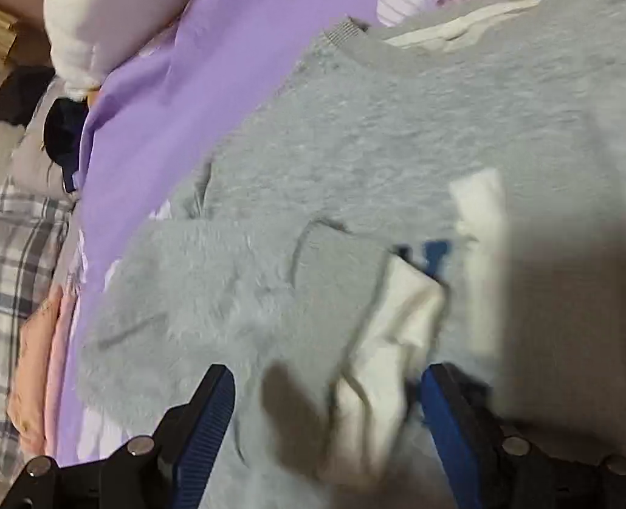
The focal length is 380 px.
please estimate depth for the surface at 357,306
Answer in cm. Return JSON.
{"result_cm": 12.9}

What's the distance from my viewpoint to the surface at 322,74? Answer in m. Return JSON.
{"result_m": 0.227}

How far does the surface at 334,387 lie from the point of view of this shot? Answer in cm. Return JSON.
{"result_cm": 12.3}

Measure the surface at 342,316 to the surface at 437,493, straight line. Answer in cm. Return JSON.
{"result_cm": 6.9}

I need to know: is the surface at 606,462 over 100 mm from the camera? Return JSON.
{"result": false}

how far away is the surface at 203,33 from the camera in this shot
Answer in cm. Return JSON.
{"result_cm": 32.9}

